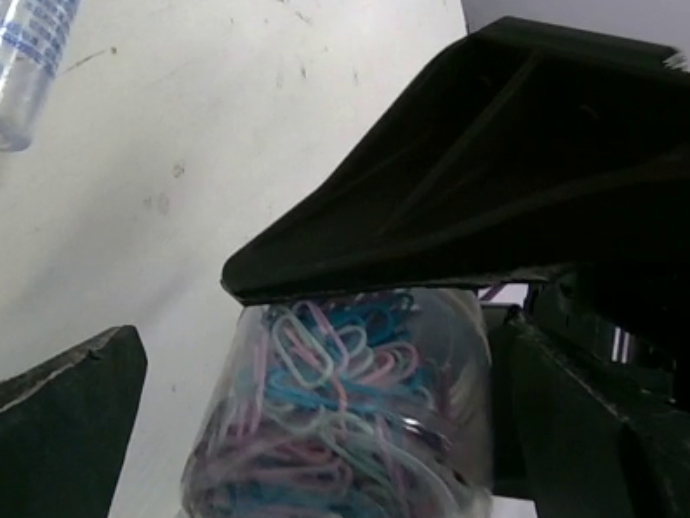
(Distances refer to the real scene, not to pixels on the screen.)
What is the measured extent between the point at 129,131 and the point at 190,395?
0.101 meters

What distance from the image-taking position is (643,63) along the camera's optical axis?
4.59 inches

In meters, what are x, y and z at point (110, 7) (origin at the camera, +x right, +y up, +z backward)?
(-0.078, 0.084, -0.228)

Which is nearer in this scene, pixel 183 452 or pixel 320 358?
pixel 320 358

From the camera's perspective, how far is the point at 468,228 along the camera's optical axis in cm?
11.8

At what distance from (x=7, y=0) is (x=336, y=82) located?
20.4 cm

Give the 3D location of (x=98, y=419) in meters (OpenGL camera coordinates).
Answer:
(-0.046, -0.030, -0.126)

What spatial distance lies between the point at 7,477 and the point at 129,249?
0.149 m

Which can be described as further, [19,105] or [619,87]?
[19,105]

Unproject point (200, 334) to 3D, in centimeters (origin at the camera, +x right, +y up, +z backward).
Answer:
(-5.6, -3.0, -26.7)

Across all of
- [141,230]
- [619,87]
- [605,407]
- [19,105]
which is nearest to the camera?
[605,407]

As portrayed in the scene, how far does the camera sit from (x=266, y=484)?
0.123m

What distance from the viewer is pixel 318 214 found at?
14.2 cm

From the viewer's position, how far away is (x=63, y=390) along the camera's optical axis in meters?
0.111

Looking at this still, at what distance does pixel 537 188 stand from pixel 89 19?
0.542 ft

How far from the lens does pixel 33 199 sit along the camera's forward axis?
20.4cm

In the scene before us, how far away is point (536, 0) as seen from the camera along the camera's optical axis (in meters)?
0.562

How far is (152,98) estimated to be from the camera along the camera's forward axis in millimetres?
244

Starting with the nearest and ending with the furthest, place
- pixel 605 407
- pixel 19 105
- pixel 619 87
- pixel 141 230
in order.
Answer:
pixel 605 407 < pixel 619 87 < pixel 19 105 < pixel 141 230

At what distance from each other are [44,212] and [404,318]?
0.126m

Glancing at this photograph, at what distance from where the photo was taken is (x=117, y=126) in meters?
0.231

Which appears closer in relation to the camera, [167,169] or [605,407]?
[605,407]

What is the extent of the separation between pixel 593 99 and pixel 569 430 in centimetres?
6.0
